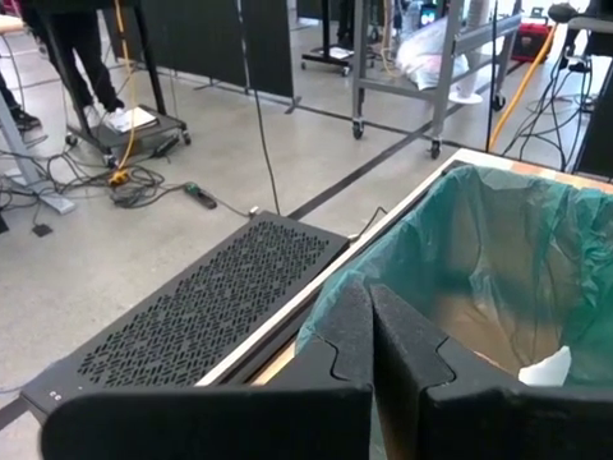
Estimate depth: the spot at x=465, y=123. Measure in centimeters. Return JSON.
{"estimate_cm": 308}
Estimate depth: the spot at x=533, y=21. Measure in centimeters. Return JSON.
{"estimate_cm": 328}
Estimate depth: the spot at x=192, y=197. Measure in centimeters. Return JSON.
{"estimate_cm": 233}
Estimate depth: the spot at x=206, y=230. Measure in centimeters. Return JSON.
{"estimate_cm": 206}
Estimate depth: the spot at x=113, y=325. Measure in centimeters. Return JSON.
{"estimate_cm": 75}
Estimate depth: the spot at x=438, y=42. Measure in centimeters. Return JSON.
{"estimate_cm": 250}
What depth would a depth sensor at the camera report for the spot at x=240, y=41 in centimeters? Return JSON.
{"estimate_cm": 340}
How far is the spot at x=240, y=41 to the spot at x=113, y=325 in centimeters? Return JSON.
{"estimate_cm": 315}
